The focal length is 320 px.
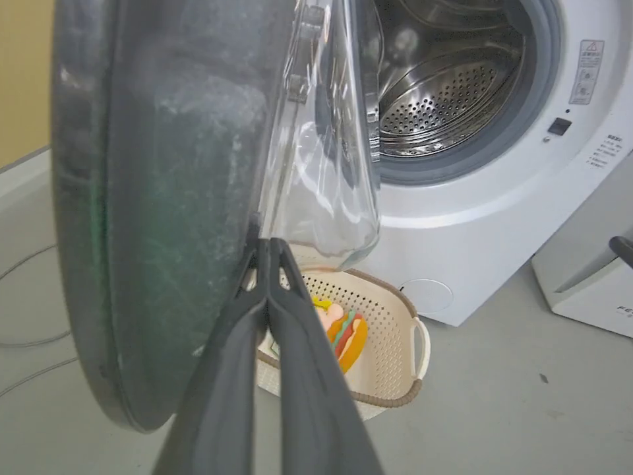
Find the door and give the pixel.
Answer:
[166,198]

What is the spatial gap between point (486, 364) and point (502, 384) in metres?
0.046

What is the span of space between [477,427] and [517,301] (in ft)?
1.377

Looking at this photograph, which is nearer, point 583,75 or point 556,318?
point 583,75

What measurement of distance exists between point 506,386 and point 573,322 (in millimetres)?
367

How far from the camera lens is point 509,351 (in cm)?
79.5

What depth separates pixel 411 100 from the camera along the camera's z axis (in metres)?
0.812

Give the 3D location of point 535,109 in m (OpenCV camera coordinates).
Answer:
(0.302, -0.178, 0.473)

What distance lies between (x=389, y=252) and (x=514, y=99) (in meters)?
0.318

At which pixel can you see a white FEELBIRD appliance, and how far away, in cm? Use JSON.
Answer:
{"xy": [614, 277], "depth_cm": 79.7}

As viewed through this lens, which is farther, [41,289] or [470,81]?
[470,81]

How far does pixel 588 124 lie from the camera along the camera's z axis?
469 millimetres

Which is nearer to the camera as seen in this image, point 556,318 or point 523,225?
point 523,225

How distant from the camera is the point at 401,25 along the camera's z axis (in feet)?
2.366

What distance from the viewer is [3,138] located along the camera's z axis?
66.4 cm

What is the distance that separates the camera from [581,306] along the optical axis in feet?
2.896

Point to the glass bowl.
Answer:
(331, 165)

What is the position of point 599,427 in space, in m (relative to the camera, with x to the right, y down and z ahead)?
(0.578, 0.390, 0.704)

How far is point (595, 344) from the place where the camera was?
2.913 ft

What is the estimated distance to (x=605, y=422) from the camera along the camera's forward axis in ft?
2.357
